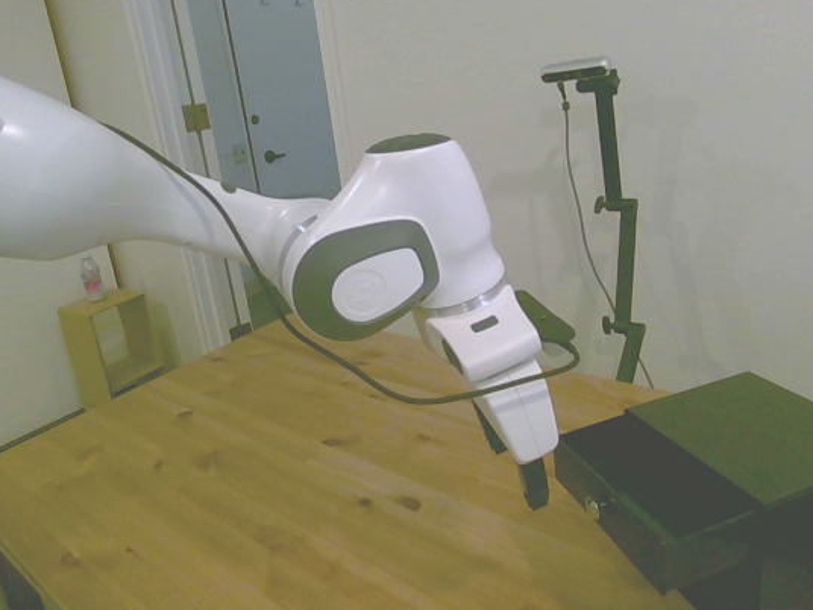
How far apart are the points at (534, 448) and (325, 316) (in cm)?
18.9
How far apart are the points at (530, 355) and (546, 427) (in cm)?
5.7
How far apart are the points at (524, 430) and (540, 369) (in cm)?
4.7
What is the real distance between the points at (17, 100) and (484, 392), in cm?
36.0
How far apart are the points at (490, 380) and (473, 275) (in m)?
0.081
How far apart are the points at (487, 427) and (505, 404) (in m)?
0.179
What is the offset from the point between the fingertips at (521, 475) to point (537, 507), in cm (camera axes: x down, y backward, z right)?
1.1, 4.7, 0.5
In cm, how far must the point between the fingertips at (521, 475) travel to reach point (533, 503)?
5.1
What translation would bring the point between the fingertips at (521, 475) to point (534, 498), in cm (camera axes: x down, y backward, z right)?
0.0, 5.3, 0.0
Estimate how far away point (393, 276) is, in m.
0.427
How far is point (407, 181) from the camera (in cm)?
43.8
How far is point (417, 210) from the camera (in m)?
0.442
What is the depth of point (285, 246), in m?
0.462
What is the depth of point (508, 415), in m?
0.443
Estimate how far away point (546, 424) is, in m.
0.450
